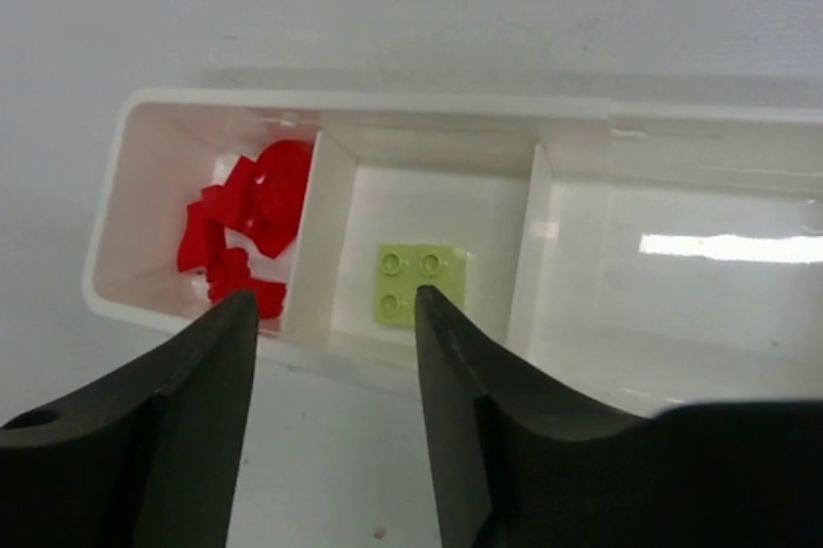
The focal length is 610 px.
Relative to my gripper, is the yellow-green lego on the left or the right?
Right.

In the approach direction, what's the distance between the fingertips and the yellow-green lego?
6 cm.

